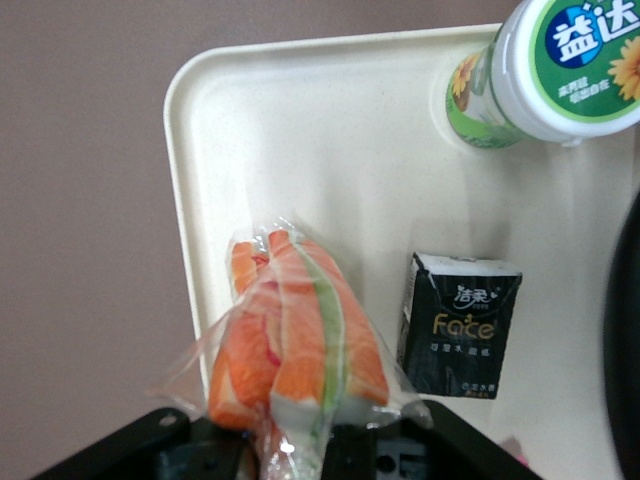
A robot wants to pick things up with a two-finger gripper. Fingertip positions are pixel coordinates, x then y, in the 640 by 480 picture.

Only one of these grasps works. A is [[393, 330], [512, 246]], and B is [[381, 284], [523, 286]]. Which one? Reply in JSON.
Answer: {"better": "B", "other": "finger_hits_object"}

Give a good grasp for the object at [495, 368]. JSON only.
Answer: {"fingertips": [[380, 284], [522, 294]]}

